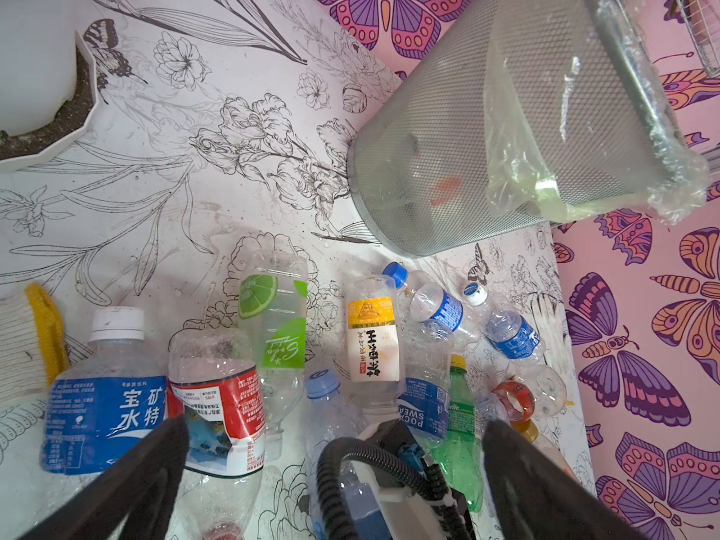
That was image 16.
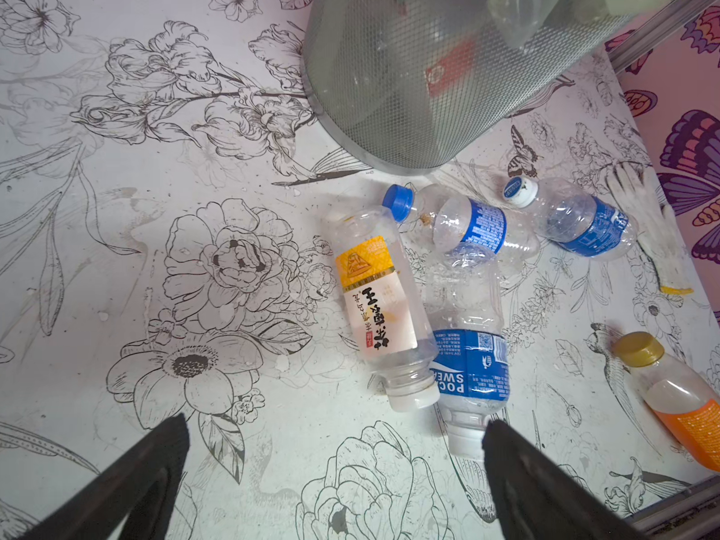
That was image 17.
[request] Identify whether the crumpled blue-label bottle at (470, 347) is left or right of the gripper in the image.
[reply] Right
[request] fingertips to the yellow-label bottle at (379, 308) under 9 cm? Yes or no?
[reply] No
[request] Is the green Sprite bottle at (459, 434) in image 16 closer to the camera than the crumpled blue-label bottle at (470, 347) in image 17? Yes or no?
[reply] No
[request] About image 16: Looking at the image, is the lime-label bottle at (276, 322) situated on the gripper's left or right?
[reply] Left
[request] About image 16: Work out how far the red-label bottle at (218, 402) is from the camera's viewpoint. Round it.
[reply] 20 cm
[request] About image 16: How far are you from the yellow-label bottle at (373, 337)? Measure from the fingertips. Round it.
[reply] 23 cm
